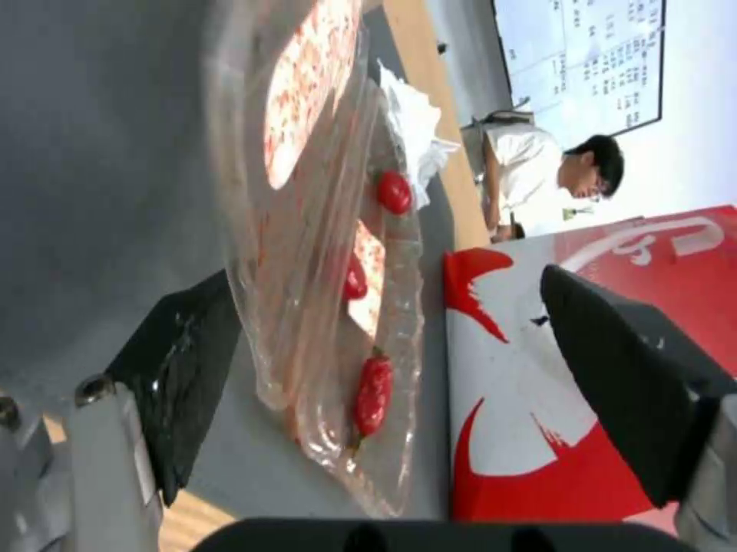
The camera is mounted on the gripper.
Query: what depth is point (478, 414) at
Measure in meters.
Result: about 0.36m
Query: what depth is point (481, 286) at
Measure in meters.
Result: about 0.42m
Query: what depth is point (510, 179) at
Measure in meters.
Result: about 2.11m
